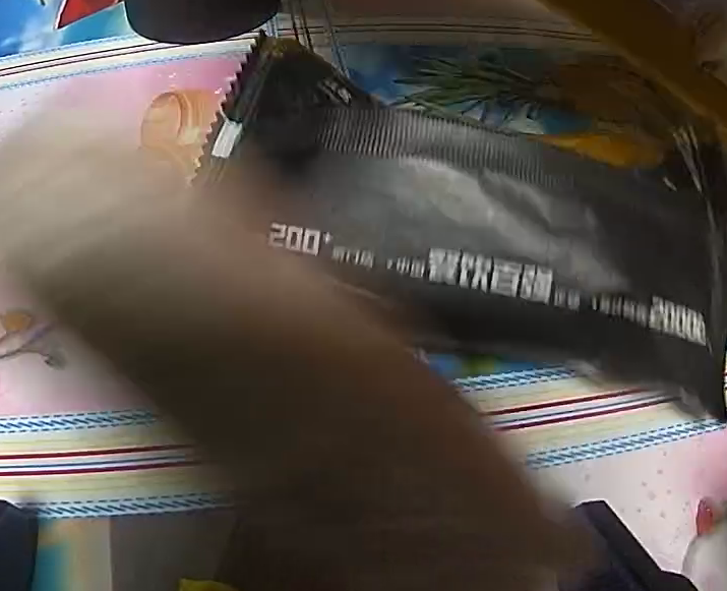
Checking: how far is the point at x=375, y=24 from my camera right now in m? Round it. about 0.21 m
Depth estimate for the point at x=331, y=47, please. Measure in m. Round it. about 0.20 m
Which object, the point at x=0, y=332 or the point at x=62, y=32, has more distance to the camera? the point at x=62, y=32
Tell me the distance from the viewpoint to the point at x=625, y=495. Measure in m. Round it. about 0.12 m
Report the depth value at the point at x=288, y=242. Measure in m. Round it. about 0.12 m
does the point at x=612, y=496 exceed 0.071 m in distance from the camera yes
